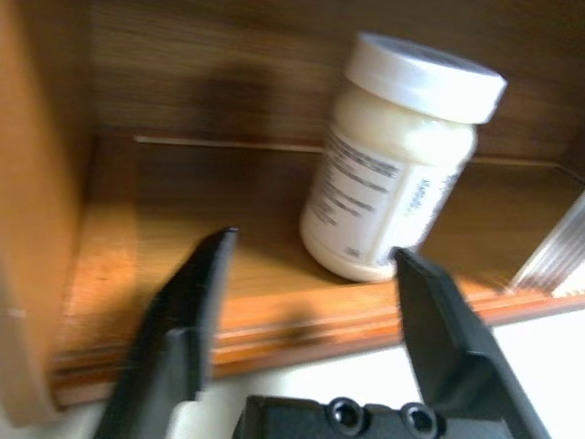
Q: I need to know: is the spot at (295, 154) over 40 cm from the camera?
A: no
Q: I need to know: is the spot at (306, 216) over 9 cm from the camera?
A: yes
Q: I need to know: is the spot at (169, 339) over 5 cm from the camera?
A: yes
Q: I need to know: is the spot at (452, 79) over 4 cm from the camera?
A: yes
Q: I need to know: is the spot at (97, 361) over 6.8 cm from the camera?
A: yes
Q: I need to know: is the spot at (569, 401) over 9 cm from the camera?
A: yes
